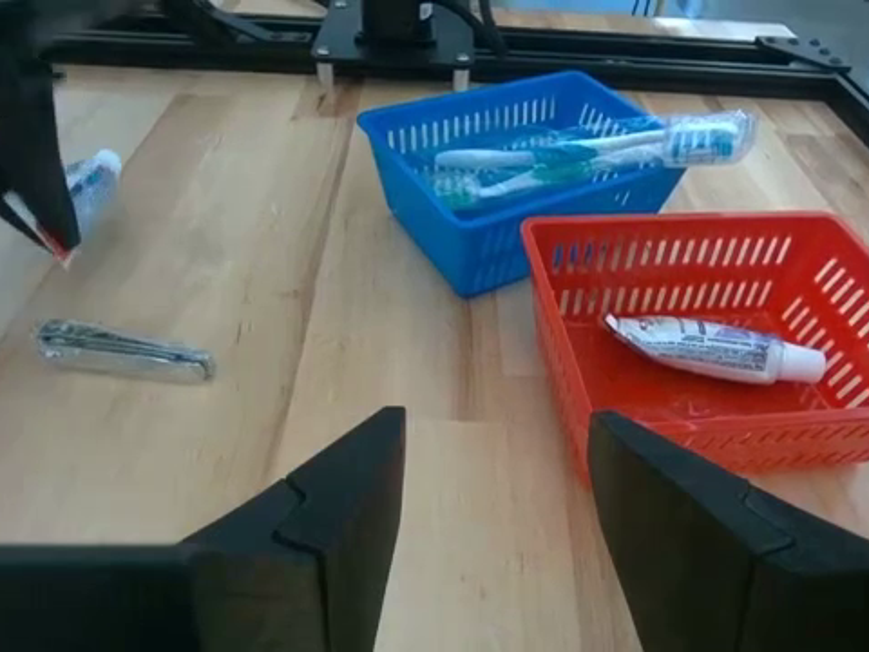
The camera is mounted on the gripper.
[request] how wide would u say the white toothpaste tube is
[reply] Approximately 0.9 inches
[request] Quick question, how long is the white toothpaste tube?
[reply] Approximately 3.7 inches
[request] The red basket at pixel (773, 272) is how far from the white toothpaste tube at pixel (701, 346)?
[reply] Approximately 2.6 inches
[request] At what distance from the camera does the red basket appear?
[reply] Approximately 11.3 inches
